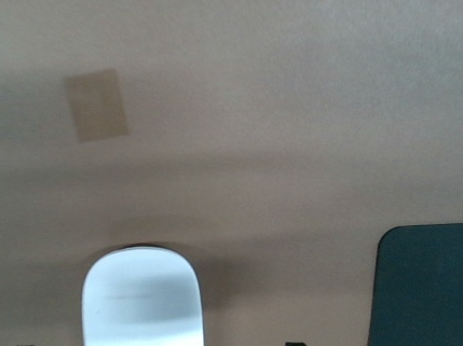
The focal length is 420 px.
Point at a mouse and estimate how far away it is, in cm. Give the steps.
Location: (144, 335)
Opposite edges: (83, 343), (203, 337)
Size in the image = √((203 - 83)² + (343 - 337)²) = 120 px
True size ≈ 6.0 cm
Distance = focal length × true size / size in the image = 420 × 6.0 / 120 = 21.0 cm
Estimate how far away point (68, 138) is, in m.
0.194
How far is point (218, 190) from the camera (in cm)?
20.3
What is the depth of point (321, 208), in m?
0.208
